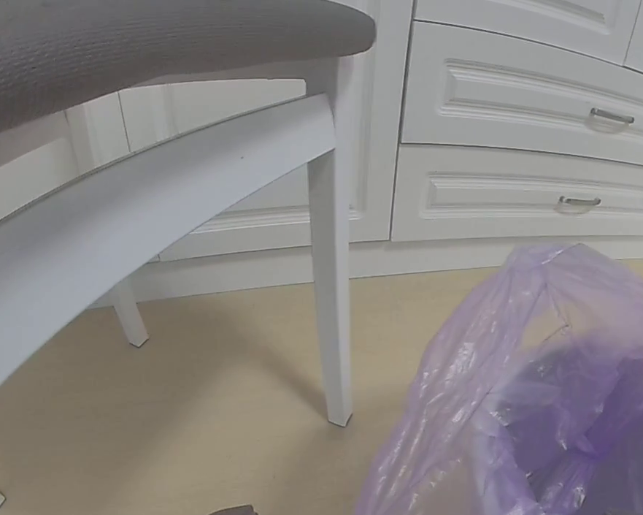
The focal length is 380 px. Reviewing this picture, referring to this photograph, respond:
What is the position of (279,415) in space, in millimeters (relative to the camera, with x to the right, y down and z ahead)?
(-62, 206, 485)

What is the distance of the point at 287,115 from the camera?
0.738 feet

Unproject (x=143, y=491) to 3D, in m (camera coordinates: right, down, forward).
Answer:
(-0.232, 0.267, 0.401)

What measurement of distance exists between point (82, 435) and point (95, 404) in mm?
54

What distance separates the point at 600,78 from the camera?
1.708ft

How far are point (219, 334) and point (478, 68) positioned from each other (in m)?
0.583

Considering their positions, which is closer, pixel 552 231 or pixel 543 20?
pixel 543 20

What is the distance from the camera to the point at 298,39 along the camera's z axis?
0.168 metres

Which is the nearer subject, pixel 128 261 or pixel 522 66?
pixel 128 261

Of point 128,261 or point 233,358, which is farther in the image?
point 233,358

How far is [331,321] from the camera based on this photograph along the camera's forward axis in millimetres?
368

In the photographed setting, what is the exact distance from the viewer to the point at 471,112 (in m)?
0.560

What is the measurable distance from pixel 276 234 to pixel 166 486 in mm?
412

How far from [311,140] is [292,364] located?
0.392 meters

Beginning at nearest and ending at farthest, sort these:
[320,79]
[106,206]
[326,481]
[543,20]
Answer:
[106,206] < [320,79] < [326,481] < [543,20]

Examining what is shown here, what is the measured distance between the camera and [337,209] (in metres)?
0.304

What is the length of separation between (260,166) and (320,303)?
0.181 metres

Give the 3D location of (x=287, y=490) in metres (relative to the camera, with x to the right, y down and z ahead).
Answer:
(-0.051, 0.263, 0.393)

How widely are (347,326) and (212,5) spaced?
31.3 cm

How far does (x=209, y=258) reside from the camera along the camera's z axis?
0.678 meters

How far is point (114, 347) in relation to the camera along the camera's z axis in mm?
618

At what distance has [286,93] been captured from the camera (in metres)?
0.540

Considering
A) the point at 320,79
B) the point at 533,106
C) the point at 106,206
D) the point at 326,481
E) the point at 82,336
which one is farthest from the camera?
the point at 82,336
